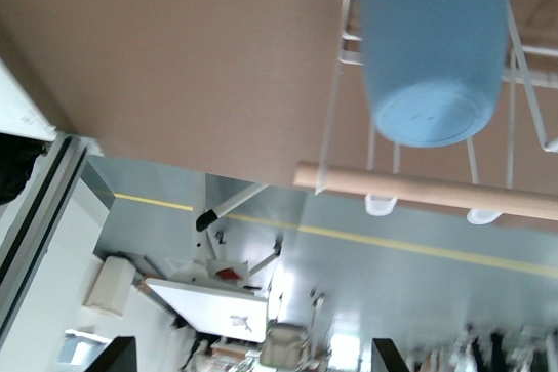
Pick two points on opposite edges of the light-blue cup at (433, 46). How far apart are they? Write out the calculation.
True size ≈ 6.9 cm
Opposite edges: (360, 46), (506, 46)
Size in pixels = 506 - 360 = 146 px
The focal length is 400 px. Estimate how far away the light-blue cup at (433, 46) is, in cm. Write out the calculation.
Distance = focal length · true size / size in pixels = 400 · 6.9 / 146 = 18.9 cm
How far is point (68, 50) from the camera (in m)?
0.416
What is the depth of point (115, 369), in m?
0.131
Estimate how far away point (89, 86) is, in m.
0.467
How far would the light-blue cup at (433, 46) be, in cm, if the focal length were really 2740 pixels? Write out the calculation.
Distance = focal length · true size / size in pixels = 2740 · 6.9 / 146 = 129.5 cm
